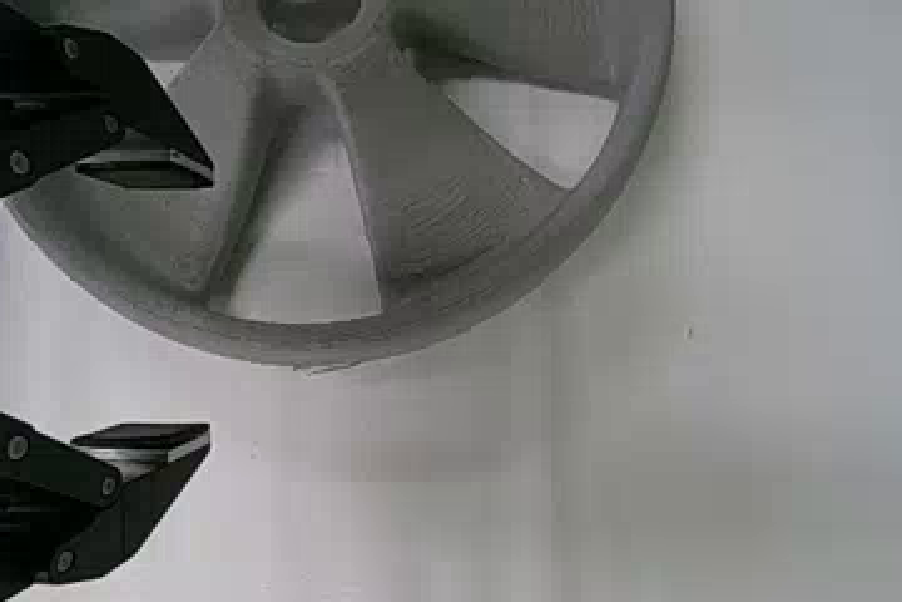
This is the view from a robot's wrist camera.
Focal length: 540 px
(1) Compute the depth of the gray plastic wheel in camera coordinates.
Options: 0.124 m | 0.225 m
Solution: 0.225 m
